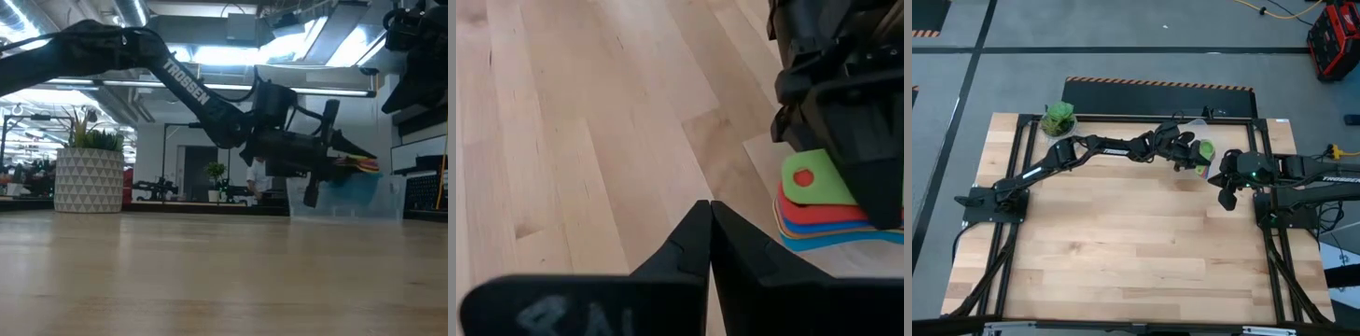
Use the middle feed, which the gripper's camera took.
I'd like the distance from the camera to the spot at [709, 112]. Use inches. 12.5 inches
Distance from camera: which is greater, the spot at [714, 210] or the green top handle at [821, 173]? the green top handle at [821, 173]
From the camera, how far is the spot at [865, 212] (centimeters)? 14.3 centimeters
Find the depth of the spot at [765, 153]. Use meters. 0.292 meters
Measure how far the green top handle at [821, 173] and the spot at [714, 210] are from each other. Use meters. 0.084 meters
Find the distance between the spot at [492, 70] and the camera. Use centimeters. 37.8 centimeters
